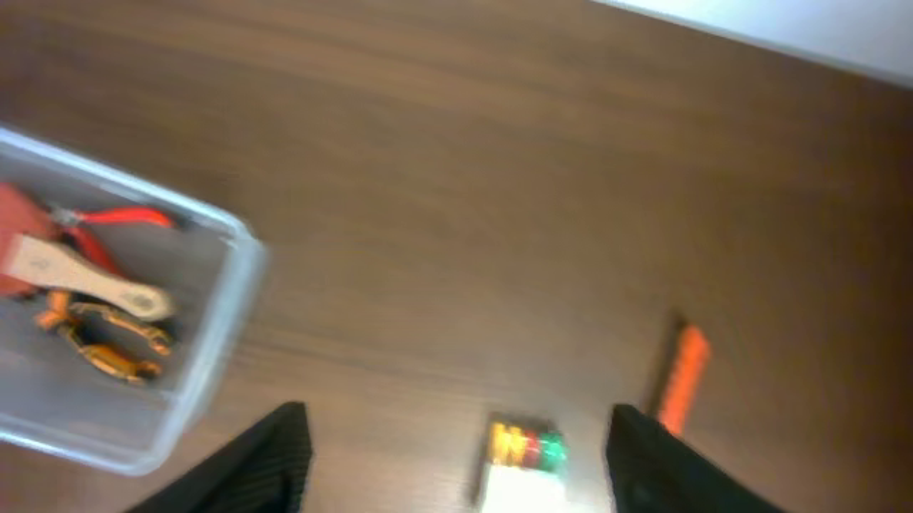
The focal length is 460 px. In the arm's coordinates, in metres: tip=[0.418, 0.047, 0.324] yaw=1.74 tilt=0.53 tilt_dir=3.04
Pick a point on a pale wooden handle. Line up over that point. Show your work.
Pale wooden handle: at (46, 264)
Going straight down, the gripper lands at: (398, 320)
Error right in the picture ≈ -0.279 m
Error up in the picture ≈ 0.047 m
Picture right, in the arm's axes = (cos(yaw), sin(yaw)) = (cos(1.74), sin(1.74)) = (-0.168, 0.986)
Picture up, in the arm's axes = (-sin(yaw), cos(yaw)) = (-0.986, -0.168)
Move = error right * picture right + error up * picture up = -0.279 * (-0.168, 0.986) + 0.047 * (-0.986, -0.168) = (0.001, -0.283) m
Target = tip + move = (0.418, 0.047) + (0.001, -0.283) = (0.419, -0.236) m
Distance to move = sqrt(0.001^2 + (-0.283)^2) = 0.283 m
Lined up before the move (within 0.02 m)? 0.283 >= 0.02, so no
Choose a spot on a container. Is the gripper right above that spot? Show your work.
Container: at (109, 425)
Going straight down, the gripper lands at: (398, 320)
Error right in the picture ≈ -0.242 m
Error up in the picture ≈ -0.087 m
Picture right, in the arm's axes = (cos(yaw), sin(yaw)) = (cos(1.74), sin(1.74)) = (-0.168, 0.986)
Picture up, in the arm's axes = (-sin(yaw), cos(yaw)) = (-0.986, -0.168)
Move = error right * picture right + error up * picture up = -0.242 * (-0.168, 0.986) + (-0.087) * (-0.986, -0.168) = (0.126, -0.224) m
Target = tip + move = (0.418, 0.047) + (0.126, -0.224) = (0.544, -0.177) m
Distance to move = sqrt(0.126^2 + (-0.224)^2) = 0.257 m
Lined up (within 0.02 m)? 0.257 >= 0.02, so no
